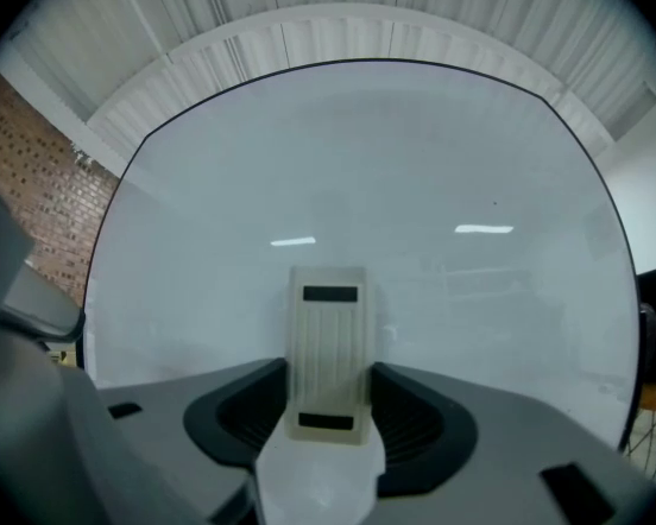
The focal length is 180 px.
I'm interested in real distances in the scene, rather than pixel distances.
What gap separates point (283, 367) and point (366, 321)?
5.4cm

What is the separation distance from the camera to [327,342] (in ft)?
0.312

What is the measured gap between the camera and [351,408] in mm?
87

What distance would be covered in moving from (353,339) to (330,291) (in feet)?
0.097

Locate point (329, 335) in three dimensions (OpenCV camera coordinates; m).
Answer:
(0.001, 0.041, 0.096)

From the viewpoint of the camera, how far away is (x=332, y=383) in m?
0.091

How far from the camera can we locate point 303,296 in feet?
0.327

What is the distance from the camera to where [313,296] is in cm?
10.0

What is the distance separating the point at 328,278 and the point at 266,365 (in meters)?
0.059

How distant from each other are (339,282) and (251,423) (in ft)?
0.273

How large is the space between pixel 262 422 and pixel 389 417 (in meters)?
0.062

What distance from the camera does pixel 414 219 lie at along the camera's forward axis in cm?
16.9

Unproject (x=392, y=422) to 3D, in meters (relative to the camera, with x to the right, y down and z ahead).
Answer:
(0.031, 0.076, 0.065)

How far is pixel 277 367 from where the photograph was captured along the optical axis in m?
0.085

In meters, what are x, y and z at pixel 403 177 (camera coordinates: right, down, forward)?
(0.086, -0.097, 0.186)

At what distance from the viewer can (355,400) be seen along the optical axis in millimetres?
88

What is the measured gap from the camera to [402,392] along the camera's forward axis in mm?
62

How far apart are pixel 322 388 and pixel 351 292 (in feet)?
0.194
